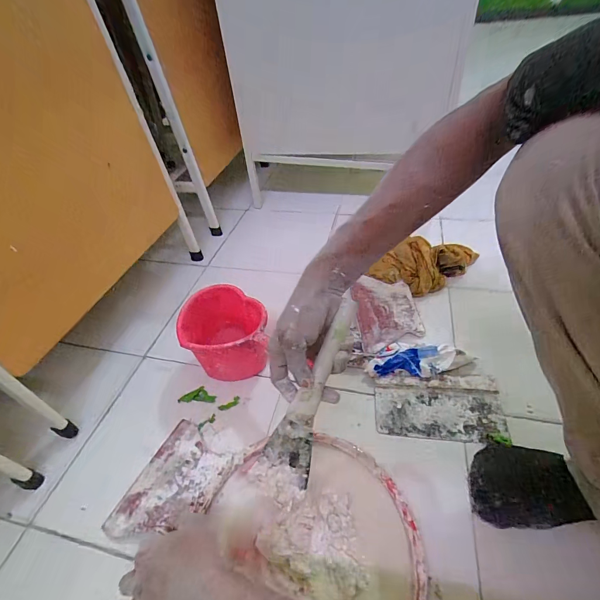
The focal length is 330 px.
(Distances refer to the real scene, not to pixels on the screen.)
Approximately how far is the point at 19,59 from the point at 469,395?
927 millimetres

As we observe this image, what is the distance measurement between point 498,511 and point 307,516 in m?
0.24

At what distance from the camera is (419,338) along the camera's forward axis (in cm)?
63.1

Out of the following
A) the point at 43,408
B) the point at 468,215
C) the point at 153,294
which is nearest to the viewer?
the point at 43,408

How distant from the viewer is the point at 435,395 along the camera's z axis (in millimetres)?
549

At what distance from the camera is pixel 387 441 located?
510 millimetres

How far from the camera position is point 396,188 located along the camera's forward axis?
0.36 m

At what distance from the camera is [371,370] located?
580 mm

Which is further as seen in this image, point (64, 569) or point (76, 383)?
point (76, 383)

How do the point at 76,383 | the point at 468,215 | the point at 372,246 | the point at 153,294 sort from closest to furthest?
the point at 372,246, the point at 76,383, the point at 468,215, the point at 153,294

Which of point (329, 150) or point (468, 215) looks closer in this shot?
point (468, 215)

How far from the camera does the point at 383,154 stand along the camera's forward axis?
872 mm

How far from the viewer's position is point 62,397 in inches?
24.23

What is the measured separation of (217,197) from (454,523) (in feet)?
3.25

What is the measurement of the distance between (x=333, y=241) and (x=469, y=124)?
0.18 m

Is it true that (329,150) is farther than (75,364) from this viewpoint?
Yes

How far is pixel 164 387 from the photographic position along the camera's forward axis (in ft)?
2.04

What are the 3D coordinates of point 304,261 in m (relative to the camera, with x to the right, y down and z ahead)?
(0.015, -0.130, 1.126)

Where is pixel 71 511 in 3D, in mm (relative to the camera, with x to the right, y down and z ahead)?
(-327, 302, 475)

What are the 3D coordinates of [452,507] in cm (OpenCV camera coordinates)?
(20.8, 28.3, 45.3)

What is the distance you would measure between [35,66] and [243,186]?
0.56 meters

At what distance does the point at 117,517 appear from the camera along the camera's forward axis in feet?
1.51

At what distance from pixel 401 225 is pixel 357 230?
0.05 meters
